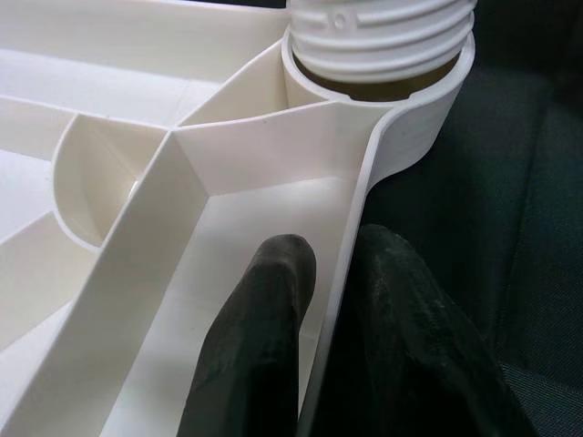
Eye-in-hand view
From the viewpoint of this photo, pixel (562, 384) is 9.6 cm away.
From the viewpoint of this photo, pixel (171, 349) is 12.2 cm away.
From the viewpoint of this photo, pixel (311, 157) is 12.9 cm away.
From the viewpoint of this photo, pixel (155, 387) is 11.7 cm away.
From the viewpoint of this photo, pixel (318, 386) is 7.0 cm away.
